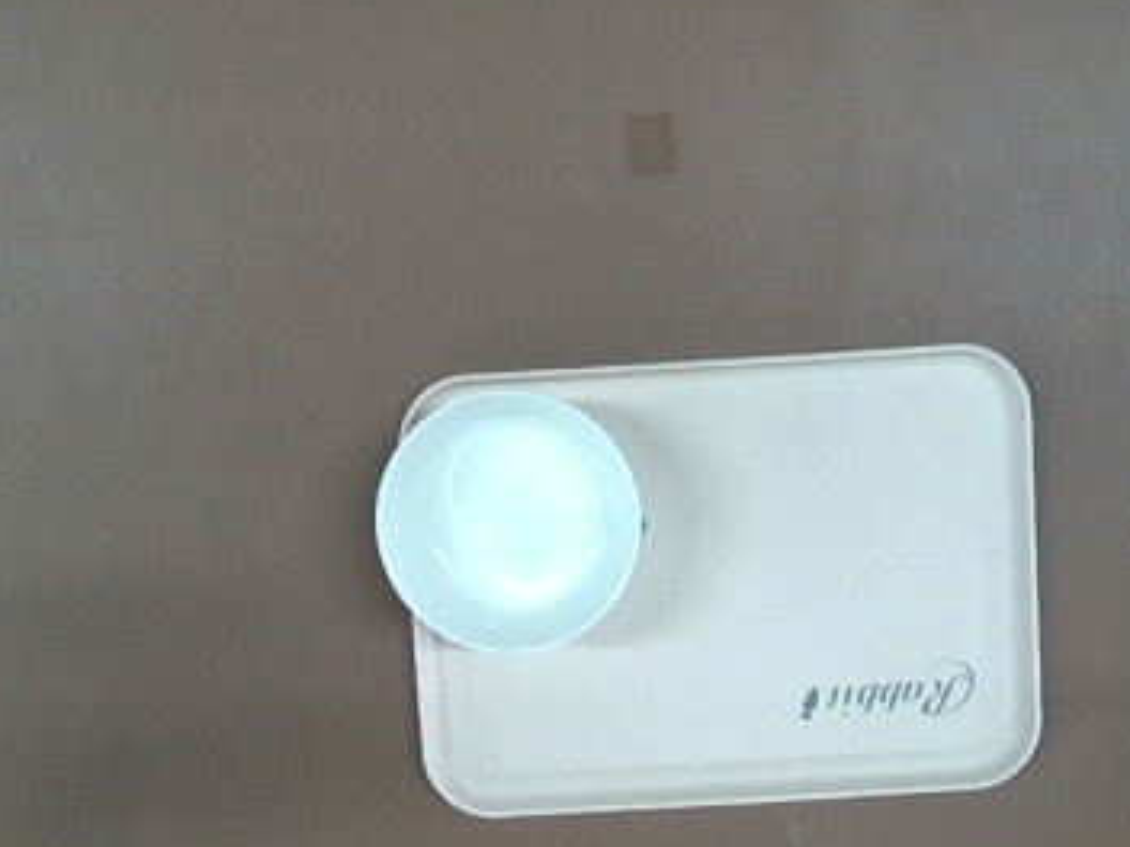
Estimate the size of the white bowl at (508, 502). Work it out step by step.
Physical size ~ 12.1 cm
Edge pixels: (377, 519), (640, 519)
Apparent size = 640 - 377 = 263 px
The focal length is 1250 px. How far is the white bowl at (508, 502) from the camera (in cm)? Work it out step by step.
Depth = focal length * physical size / apparent size = 1250 * 12.1 / 263 = 57.5 cm
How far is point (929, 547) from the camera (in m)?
0.609
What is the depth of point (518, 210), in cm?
60.1
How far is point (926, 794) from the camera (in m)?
0.619
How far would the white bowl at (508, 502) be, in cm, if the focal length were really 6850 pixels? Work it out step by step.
Depth = focal length * physical size / apparent size = 6850 * 12.1 / 263 = 315.2 cm
